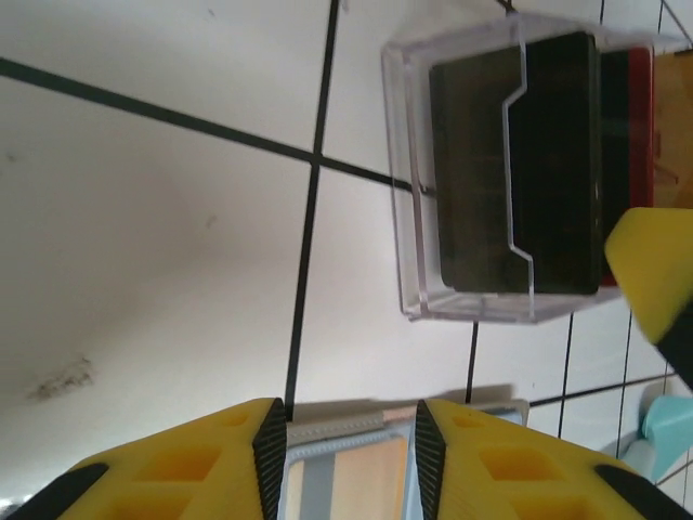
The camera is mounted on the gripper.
[request] What's the range from the camera to the point at column 427, row 198 (mm)?
[reply] 178
[request] Relative to the point at column 502, row 401, how far back does the point at column 560, row 388 sit (mm)?
[reply] 41
[request] The point at column 334, row 221 closer than the point at column 190, row 320? True or false?
[reply] False
[request] If I'm looking through this camera, how far away is the point at column 235, row 436 (mm)?
[reply] 73
[request] Need depth of the point at column 219, row 468 from the camera. [mm]
[reply] 62
[request] Distance of the point at column 235, row 436 relative to the point at column 427, row 198 (mm)?
[reply] 130
